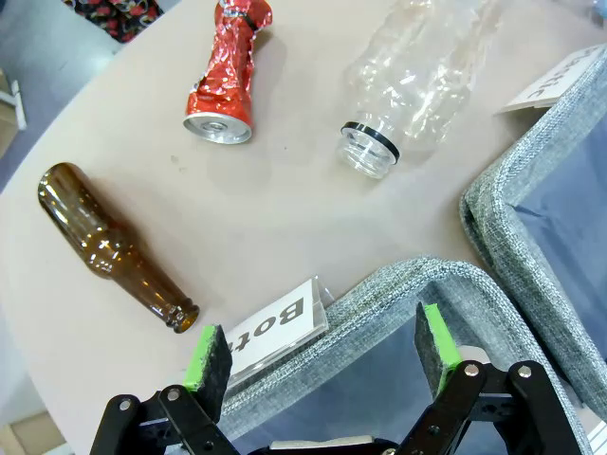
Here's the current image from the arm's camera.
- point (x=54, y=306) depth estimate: 288 mm
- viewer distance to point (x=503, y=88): 241 mm
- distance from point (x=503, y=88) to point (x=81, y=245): 372 mm
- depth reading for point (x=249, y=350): 195 mm
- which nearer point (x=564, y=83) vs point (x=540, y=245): point (x=564, y=83)
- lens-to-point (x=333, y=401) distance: 235 mm
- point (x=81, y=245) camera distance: 235 mm
